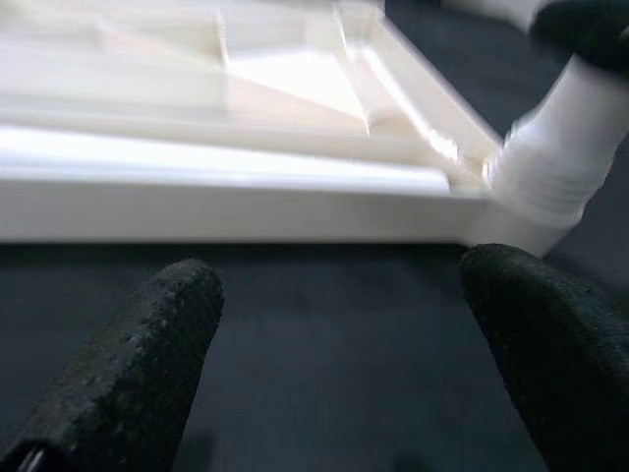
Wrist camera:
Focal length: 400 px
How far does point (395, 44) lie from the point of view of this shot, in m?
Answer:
The depth is 0.361 m.
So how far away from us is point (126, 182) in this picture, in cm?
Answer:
That's 16.3 cm.
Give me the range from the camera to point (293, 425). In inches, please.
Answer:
I'd say 5.6 in.
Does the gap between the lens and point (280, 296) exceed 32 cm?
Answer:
no
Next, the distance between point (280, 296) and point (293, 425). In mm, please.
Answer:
roughly 55 mm
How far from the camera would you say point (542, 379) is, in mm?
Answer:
72 mm from the camera.
